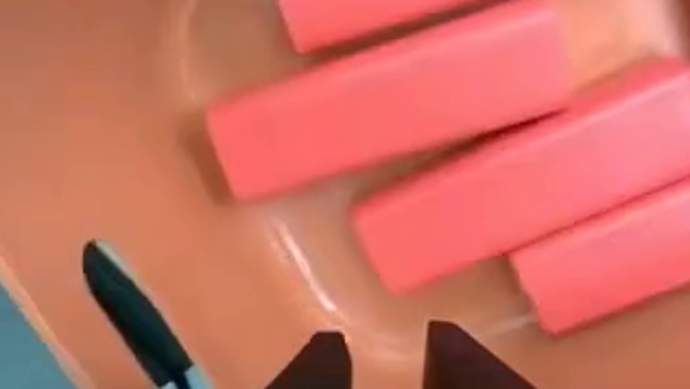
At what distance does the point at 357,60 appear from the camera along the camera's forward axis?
0.516 ft

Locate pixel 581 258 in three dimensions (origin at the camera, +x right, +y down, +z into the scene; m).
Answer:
(0.053, 0.015, 0.166)

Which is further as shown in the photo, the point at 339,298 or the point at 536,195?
the point at 339,298

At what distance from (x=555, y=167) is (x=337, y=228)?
0.053 m

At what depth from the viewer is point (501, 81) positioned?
155 mm

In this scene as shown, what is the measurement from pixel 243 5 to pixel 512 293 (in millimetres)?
97

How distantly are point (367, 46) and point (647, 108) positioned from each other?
0.200 feet

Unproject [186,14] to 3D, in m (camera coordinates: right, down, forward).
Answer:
(-0.037, -0.041, 0.161)

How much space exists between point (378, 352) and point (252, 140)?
0.069 metres

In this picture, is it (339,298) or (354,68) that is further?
(339,298)

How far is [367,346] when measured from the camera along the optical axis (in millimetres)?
189

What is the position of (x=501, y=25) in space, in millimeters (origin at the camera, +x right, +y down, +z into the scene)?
(31, -34, 150)

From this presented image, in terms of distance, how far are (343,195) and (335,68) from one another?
0.034m

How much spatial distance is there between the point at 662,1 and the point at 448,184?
5.9 centimetres

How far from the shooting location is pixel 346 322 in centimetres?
18.7

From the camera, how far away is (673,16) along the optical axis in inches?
6.30

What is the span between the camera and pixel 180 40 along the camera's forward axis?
0.163m

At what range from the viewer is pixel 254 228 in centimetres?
17.8

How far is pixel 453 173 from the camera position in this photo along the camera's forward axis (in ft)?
0.543

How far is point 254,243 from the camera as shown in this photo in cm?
17.7

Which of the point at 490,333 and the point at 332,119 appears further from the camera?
the point at 490,333
